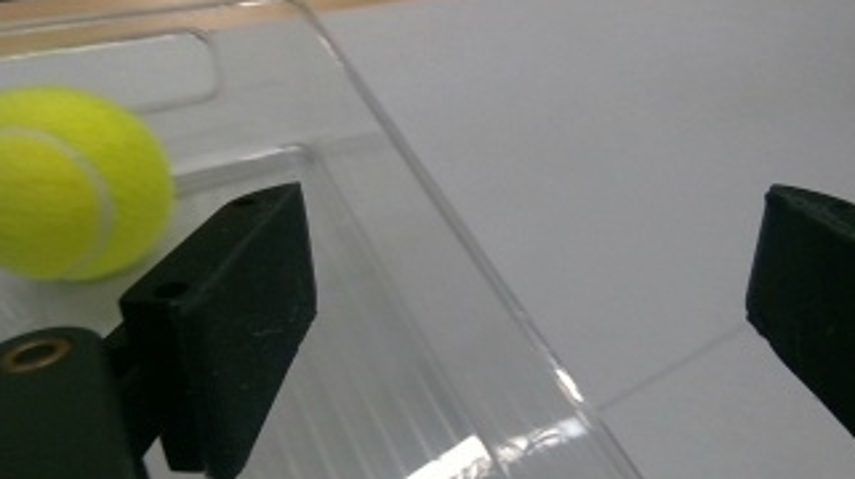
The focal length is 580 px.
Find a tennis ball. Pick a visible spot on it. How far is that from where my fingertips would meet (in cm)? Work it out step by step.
Where the fingertips would meet: at (520, 244), depth ≈ 10.8 cm
Tennis ball: at (49, 187), depth ≈ 17.1 cm
Forward = object depth - fingertip depth = 17.1 - 10.8 = 6.3 cm
Right of the fingertips ≈ -13.7 cm
Down from the fingertips ≈ -2.0 cm
Distance = √(forward² + right² + down²) = √(6.3² + (-13.7)² + (-2.0)²) = 15.2 cm
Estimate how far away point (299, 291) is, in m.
0.098
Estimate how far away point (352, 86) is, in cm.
31.7
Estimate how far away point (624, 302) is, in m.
0.251
